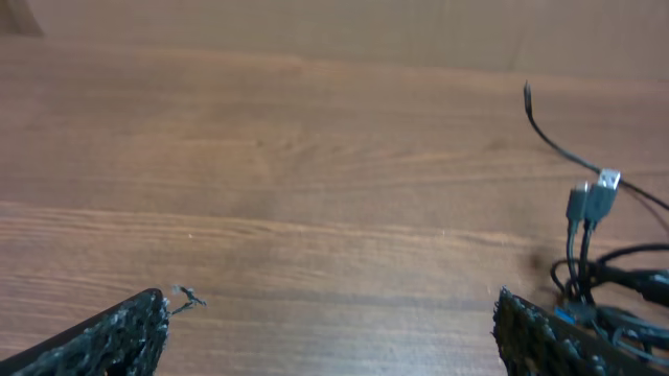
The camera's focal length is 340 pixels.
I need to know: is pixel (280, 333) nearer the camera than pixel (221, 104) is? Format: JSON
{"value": true}
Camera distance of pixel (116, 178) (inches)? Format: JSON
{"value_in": 13.7}
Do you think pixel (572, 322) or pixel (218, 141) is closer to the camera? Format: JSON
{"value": "pixel (572, 322)"}
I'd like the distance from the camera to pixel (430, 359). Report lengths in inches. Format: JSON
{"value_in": 9.4}
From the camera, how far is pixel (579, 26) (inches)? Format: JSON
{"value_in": 21.6}
